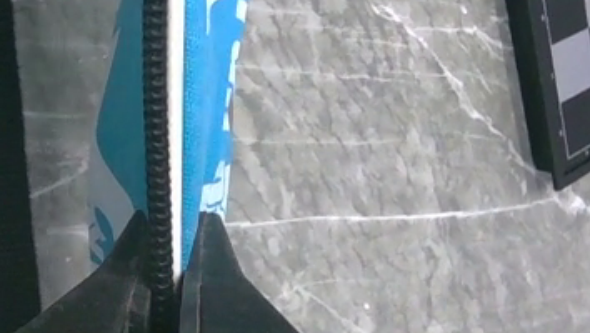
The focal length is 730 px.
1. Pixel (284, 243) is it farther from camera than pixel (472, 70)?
No
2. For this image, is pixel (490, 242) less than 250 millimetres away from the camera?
No
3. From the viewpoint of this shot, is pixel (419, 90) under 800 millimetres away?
Yes
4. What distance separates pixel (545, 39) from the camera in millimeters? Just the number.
433
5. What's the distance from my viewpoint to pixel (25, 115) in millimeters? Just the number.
284
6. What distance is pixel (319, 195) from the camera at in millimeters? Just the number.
378
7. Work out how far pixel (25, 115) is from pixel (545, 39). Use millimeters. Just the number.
298
